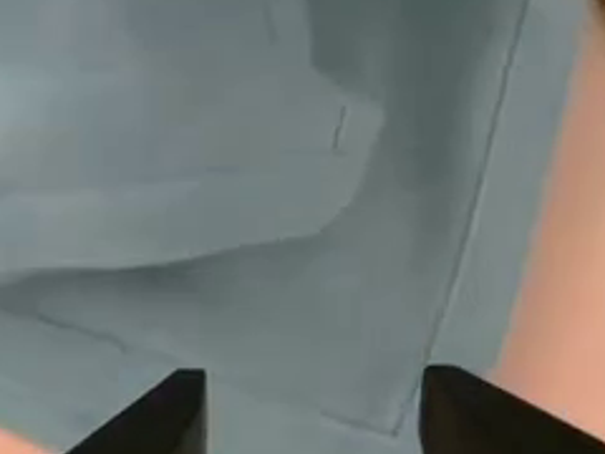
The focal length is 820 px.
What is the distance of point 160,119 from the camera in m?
0.182

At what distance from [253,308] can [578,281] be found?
2.85 inches

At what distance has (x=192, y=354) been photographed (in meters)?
0.176

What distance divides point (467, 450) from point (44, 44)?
134 mm

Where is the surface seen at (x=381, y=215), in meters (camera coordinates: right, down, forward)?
(0.017, -0.002, 0.184)

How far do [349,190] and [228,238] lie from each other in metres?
0.029

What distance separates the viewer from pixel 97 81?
18.1cm

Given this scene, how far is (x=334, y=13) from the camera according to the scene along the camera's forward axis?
19.2 cm

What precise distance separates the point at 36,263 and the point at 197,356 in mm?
41

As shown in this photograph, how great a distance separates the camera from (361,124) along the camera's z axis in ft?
0.616

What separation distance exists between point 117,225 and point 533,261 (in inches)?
3.65

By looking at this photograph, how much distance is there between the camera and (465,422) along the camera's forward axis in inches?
3.57

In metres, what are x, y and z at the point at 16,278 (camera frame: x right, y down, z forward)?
(-0.063, 0.011, 0.176)

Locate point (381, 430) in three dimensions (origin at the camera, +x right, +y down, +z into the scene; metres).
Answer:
(0.017, 0.044, 0.176)

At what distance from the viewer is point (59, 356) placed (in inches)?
6.85

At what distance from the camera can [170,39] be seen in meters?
0.184

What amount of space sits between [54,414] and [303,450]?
0.054m

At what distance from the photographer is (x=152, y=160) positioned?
0.596ft
